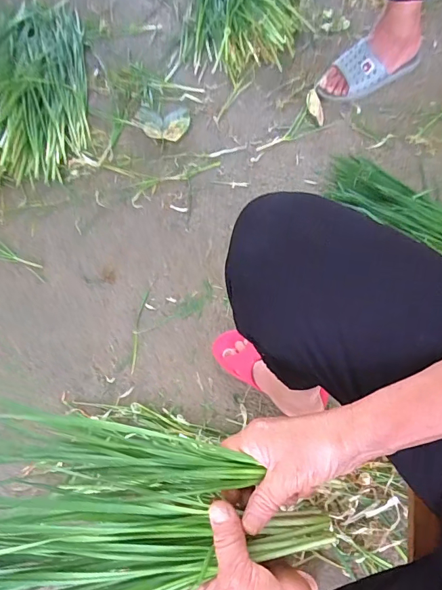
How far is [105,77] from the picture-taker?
1.144 meters

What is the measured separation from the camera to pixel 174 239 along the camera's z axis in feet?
3.161

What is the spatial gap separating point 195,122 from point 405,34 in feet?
1.543

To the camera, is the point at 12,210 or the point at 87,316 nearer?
the point at 87,316

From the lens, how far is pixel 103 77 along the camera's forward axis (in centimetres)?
114.8

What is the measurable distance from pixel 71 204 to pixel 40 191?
0.271 feet

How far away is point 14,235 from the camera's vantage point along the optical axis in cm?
102.1

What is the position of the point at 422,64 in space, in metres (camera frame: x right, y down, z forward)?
(0.430, -0.466, 0.950)

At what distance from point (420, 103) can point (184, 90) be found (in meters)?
0.522

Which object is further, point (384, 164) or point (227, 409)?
point (384, 164)

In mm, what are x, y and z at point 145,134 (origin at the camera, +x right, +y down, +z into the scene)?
(-154, -333, 1055)

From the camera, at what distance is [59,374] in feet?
2.813

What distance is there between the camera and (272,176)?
0.988 m

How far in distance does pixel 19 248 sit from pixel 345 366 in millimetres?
844

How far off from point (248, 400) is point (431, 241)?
18.10 inches

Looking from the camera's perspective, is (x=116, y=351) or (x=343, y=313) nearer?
(x=343, y=313)

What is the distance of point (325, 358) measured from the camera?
0.371 m

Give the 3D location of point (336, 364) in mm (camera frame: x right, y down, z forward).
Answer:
(105, 65, 367)

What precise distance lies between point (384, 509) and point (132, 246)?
0.716m

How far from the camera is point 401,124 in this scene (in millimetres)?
940

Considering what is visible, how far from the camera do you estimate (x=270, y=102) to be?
1054 mm

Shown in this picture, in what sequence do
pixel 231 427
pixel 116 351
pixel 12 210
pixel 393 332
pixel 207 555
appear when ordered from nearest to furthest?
pixel 207 555 → pixel 393 332 → pixel 231 427 → pixel 116 351 → pixel 12 210

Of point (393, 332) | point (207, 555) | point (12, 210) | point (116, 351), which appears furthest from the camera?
point (12, 210)
